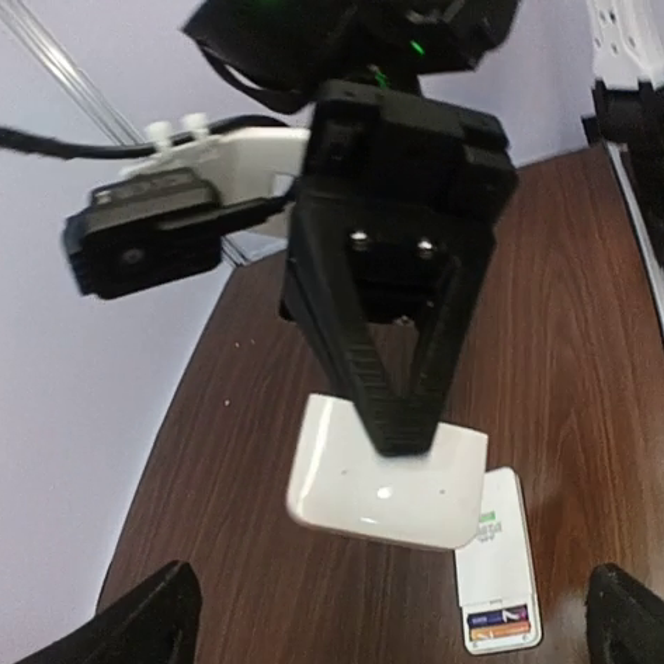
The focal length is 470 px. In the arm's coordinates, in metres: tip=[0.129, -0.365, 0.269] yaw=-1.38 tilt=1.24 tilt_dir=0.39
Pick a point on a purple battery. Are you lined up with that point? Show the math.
Purple battery: pixel (517, 614)
Spot straight below the gripper: (577, 660)
Error right in the image ≈ -0.035 m
Error up in the image ≈ 0.038 m
Image right, in the arm's axes = (cos(yaw), sin(yaw)) = (cos(-1.38), sin(-1.38)) = (0.190, -0.982)
Image up, in the arm's axes = (-sin(yaw), cos(yaw)) = (0.982, 0.190)
Move = error right * image right + error up * image up = -0.035 * (0.190, -0.982) + 0.038 * (0.982, 0.190) = (0.031, 0.042) m
New position = tip + move = (0.129, -0.365) + (0.031, 0.042) = (0.160, -0.323) m
Length of the move = sqrt(0.031^2 + 0.042^2) = 0.052 m
Lined up (within 0.02 m)? 0.052 >= 0.02, so no
